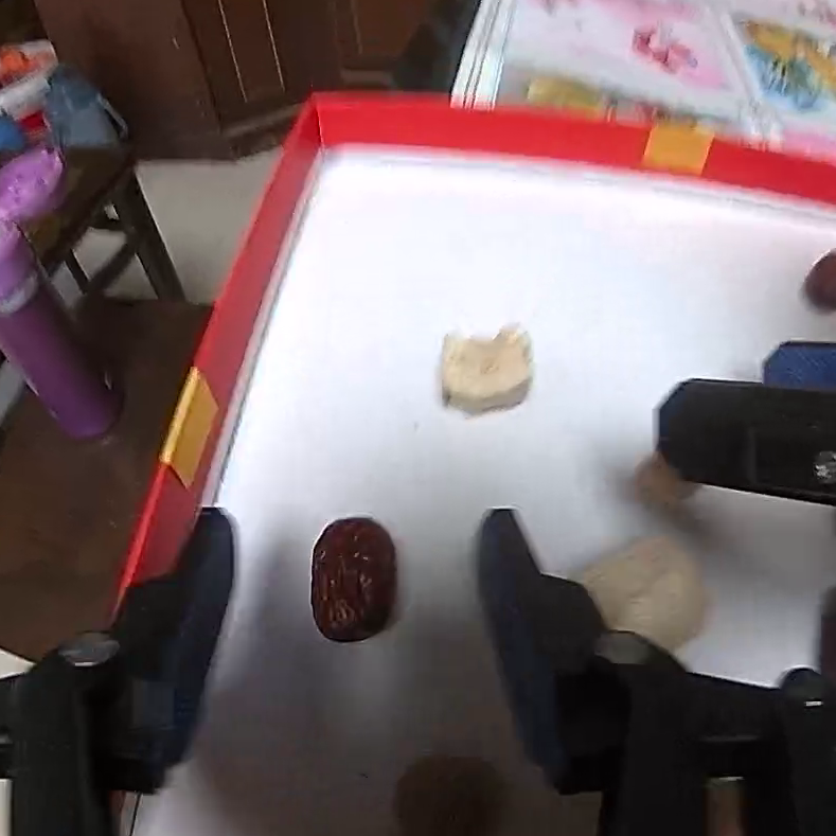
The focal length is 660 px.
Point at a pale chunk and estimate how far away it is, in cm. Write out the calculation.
Position in the image: (486, 367)
Edge pixels: (438, 378), (533, 363)
Size in the image = √((533 - 438)² + (378 - 363)²) = 96 px
True size ≈ 2.5 cm
Distance from the camera = focal length × true size / size in the image = 660 × 2.5 / 96 = 17.2 cm
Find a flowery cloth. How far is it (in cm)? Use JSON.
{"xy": [767, 9], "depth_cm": 35.1}
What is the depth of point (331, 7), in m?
1.332
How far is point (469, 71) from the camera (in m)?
0.282
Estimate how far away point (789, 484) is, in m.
0.086
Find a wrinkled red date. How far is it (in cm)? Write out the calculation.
Position in the image: (354, 579)
Edge pixels: (310, 580), (397, 580)
Size in the image = 397 - 310 = 87 px
True size ≈ 1.8 cm
Distance from the camera = focal length × true size / size in the image = 660 × 1.8 / 87 = 13.7 cm
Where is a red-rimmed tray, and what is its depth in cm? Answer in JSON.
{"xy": [259, 231], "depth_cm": 18.5}
